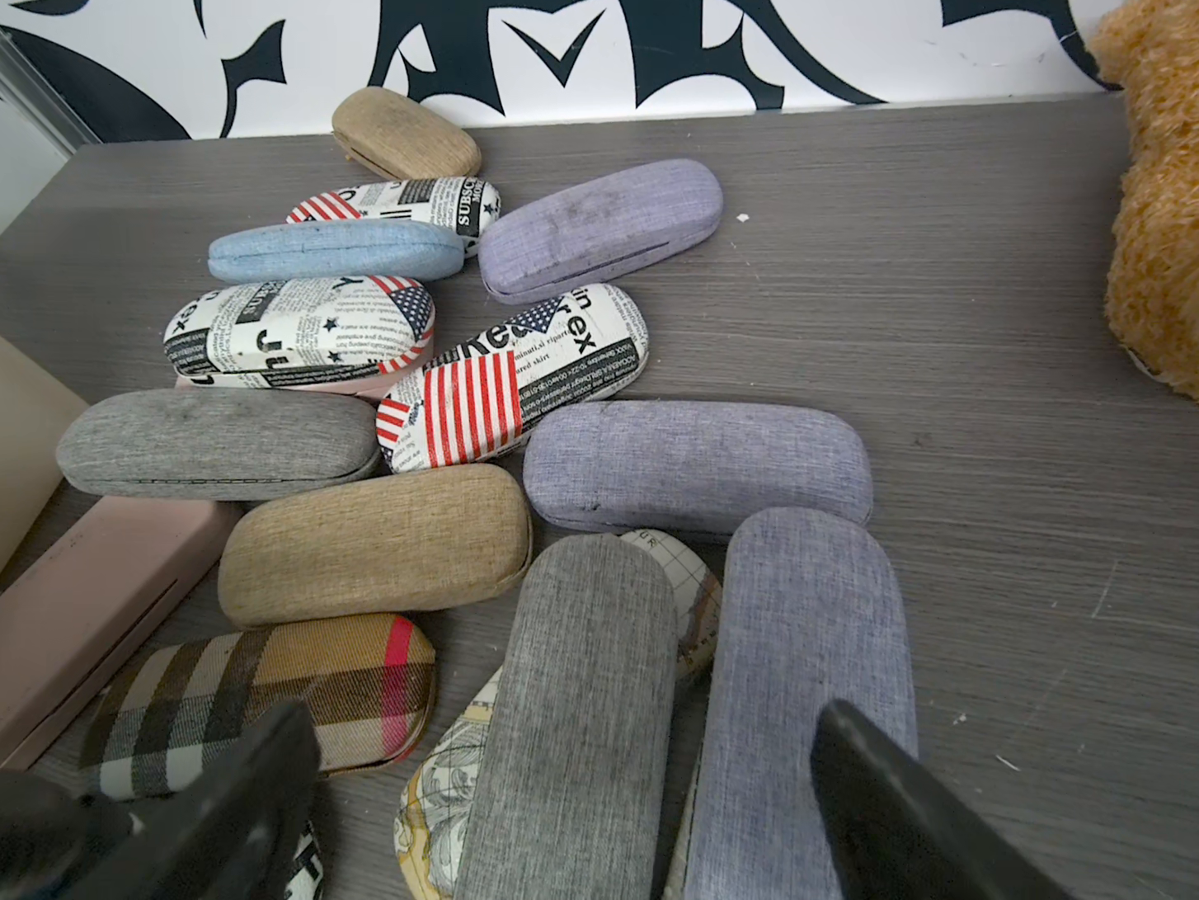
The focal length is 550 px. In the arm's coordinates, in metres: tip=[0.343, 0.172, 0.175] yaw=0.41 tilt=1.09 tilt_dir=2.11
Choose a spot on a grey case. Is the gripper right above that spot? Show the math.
Grey case: pixel (579, 682)
Going straight down, the gripper lands at: (642, 770)
Offset right in the picture: about -0.018 m
Offset up in the picture: about 0.022 m
Picture right, in the arm's axes = (cos(yaw), sin(yaw)) = (cos(0.41), sin(0.41)) = (0.917, 0.399)
Picture up, in the arm's axes = (-sin(yaw), cos(yaw)) = (-0.399, 0.917)
Move = offset right * picture right + offset up * picture up = -0.018 * (0.917, 0.399) + 0.022 * (-0.399, 0.917) = (-0.025, 0.013) m
Target = tip + move = (0.343, 0.172) + (-0.025, 0.013) = (0.318, 0.185) m
Distance to move = sqrt((-0.025)^2 + 0.013^2) = 0.028 m
Lined up (within 0.02 m)? 0.028 >= 0.02, so no
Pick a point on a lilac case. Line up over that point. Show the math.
Lilac case: pixel (802, 682)
Going straight down, the gripper lands at: (642, 770)
Offset right in the picture: about 0.051 m
Offset up in the picture: about 0.022 m
Picture right, in the arm's axes = (cos(yaw), sin(yaw)) = (cos(0.41), sin(0.41)) = (0.917, 0.399)
Picture up, in the arm's axes = (-sin(yaw), cos(yaw)) = (-0.399, 0.917)
Move = offset right * picture right + offset up * picture up = 0.051 * (0.917, 0.399) + 0.022 * (-0.399, 0.917) = (0.038, 0.041) m
Target = tip + move = (0.343, 0.172) + (0.038, 0.041) = (0.381, 0.213) m
Distance to move = sqrt(0.038^2 + 0.041^2) = 0.056 m
Lined up already (within 0.02 m)? 0.056 >= 0.02, so no
